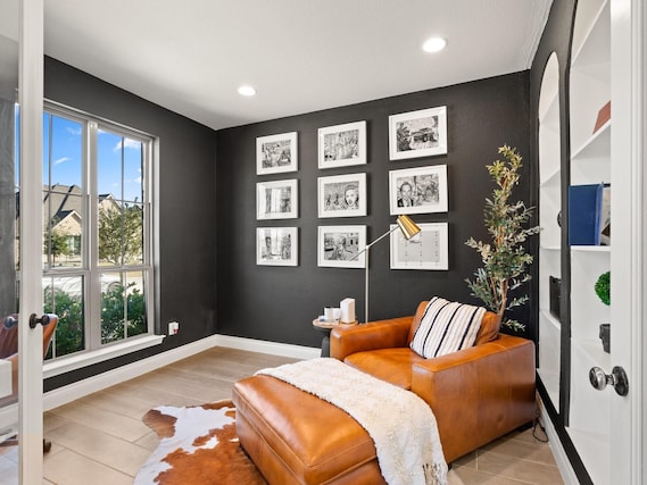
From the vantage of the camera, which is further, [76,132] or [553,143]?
[76,132]

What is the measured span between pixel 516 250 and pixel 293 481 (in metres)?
2.24

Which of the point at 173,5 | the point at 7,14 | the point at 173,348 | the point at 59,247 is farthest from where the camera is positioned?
the point at 173,348

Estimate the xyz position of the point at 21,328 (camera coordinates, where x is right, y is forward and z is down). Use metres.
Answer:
(-1.10, 1.33, 0.31)

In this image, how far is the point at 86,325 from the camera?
122 inches

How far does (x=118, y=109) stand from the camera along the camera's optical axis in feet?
10.8

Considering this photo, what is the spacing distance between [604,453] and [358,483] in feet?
3.61

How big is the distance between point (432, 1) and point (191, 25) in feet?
4.97

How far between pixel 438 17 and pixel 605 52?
39.0 inches

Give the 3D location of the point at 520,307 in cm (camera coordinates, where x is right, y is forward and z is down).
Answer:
(162, 292, 53)

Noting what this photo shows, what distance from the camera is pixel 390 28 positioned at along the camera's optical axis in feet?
7.74

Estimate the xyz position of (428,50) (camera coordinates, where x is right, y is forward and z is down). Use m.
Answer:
(0.77, 2.61, -1.41)

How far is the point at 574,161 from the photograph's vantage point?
5.71 feet

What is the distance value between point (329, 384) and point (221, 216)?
9.88ft

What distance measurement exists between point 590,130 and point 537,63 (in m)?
1.05

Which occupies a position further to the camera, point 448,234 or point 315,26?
point 448,234

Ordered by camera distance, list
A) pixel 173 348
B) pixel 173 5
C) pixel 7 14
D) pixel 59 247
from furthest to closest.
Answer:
pixel 173 348 → pixel 59 247 → pixel 173 5 → pixel 7 14

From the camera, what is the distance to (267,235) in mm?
4081

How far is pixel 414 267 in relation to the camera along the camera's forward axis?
331 cm

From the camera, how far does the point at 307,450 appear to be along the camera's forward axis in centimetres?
145

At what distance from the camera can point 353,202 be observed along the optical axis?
3610mm

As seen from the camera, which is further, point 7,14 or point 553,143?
point 553,143

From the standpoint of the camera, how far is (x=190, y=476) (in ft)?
6.10
